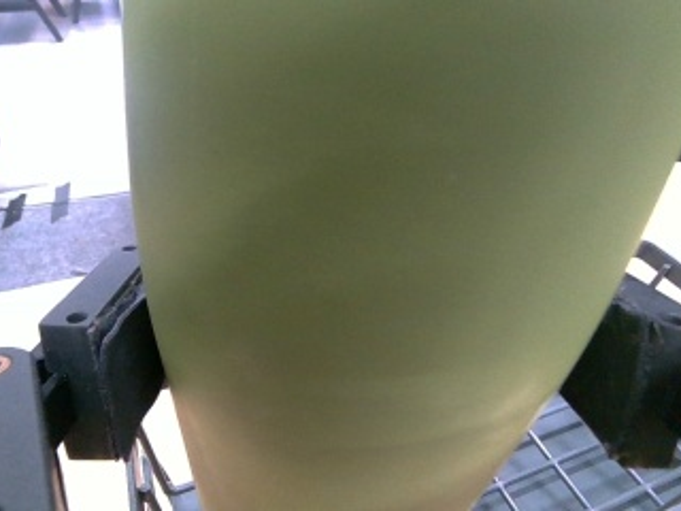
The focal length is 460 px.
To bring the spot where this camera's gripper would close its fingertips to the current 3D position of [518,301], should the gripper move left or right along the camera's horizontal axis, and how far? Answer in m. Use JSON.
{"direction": "right", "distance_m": 0.021}

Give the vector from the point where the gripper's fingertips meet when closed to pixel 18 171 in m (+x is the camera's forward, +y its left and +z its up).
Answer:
(1.436, 1.155, 0.310)

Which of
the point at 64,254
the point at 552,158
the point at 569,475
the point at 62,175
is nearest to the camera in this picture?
the point at 552,158

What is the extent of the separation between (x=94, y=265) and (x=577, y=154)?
1403 mm

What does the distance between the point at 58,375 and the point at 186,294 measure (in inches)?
1.10

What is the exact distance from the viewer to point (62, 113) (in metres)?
1.89

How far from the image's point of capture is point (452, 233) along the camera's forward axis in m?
0.05

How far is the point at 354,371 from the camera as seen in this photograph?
0.191 feet

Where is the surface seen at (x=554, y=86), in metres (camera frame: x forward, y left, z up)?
(0.041, -0.018, 0.015)

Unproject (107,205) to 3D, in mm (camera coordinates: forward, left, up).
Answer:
(1455, 767, 165)

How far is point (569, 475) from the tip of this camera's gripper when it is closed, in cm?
17.3

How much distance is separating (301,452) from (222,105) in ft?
0.17

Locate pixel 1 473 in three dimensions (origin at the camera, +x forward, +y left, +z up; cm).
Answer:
(4.6, 3.6, -2.4)

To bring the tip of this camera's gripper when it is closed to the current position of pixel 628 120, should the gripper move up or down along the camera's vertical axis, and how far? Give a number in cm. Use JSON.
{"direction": "up", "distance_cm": 2.0}

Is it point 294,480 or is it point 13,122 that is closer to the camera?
point 294,480

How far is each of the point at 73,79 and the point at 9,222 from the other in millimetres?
1143

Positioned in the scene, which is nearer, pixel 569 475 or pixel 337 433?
pixel 337 433

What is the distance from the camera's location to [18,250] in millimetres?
1260

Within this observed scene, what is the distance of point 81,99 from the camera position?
200.5cm

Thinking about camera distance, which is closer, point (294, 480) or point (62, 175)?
point (294, 480)

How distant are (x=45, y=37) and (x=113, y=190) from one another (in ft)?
5.65

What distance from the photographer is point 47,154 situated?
5.417ft

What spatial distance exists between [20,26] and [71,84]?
0.90 meters

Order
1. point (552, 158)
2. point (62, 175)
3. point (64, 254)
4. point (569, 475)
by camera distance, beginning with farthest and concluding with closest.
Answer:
1. point (62, 175)
2. point (64, 254)
3. point (569, 475)
4. point (552, 158)

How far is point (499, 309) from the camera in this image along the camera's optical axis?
5.5 cm

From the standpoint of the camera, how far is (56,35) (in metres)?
2.52

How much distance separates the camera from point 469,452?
7.1 cm
